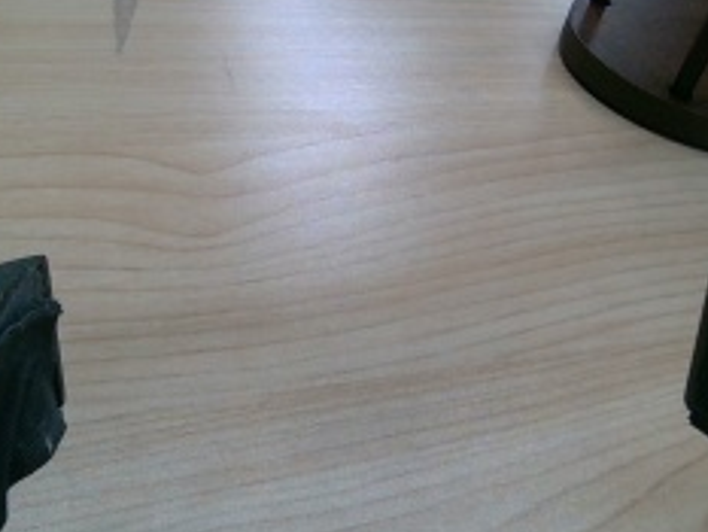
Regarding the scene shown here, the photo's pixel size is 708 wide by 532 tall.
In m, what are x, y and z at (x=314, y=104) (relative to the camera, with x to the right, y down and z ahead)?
(-0.013, -0.052, 0.212)

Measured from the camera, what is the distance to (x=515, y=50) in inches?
10.08

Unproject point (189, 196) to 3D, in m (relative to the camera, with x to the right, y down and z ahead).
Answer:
(-0.044, -0.019, 0.175)

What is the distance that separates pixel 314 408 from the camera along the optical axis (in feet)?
0.44

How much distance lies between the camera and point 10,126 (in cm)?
18.4

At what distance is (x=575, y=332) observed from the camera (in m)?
0.16

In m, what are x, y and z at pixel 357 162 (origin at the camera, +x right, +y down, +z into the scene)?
(0.000, -0.030, 0.194)

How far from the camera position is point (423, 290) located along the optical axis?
163 mm

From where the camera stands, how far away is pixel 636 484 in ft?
0.44

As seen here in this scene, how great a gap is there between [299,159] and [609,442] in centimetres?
10.9

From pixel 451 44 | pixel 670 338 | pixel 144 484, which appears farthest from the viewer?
pixel 451 44

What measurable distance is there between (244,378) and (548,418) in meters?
0.07

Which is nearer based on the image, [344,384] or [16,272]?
[16,272]

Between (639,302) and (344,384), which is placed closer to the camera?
(344,384)

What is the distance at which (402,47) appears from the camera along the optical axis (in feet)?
0.81

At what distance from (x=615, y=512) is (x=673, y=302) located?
6.5 centimetres

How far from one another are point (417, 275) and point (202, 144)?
7.5cm

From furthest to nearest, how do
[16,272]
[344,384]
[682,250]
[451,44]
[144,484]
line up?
[451,44] → [682,250] → [344,384] → [144,484] → [16,272]

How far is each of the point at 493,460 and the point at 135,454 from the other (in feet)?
0.23

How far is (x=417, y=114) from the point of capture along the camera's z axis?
0.709ft

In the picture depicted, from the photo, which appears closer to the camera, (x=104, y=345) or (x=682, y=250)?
(x=104, y=345)

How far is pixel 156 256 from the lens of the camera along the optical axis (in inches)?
6.22

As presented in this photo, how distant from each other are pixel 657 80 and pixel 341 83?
10.6 cm
